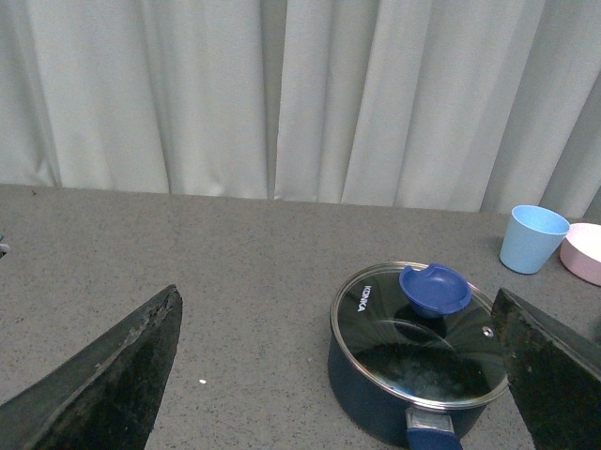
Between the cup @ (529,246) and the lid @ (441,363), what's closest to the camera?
The lid
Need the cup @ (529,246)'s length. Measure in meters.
Around 0.103 m
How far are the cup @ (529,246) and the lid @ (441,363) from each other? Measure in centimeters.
Around 31.7 cm
